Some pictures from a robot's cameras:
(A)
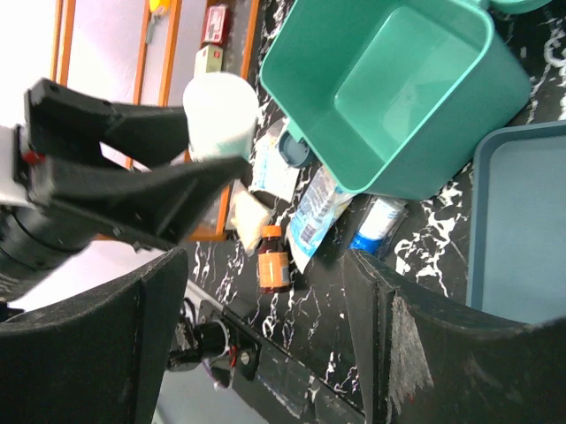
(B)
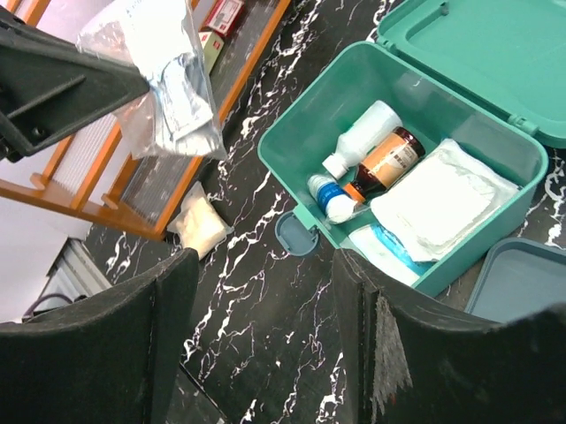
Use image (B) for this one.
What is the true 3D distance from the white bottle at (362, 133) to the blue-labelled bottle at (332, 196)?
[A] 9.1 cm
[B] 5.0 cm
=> [A]
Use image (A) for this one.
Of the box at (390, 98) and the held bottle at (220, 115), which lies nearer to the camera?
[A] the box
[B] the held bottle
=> [B]
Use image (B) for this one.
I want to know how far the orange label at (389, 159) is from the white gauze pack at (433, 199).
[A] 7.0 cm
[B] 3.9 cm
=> [A]
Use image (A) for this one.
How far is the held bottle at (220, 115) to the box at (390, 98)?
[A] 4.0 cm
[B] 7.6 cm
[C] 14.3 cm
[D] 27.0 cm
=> [D]
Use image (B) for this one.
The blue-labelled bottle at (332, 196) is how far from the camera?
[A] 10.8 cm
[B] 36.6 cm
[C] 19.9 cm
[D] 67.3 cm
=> [B]
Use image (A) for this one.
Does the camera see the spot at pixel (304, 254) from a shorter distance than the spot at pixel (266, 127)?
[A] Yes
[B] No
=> [A]
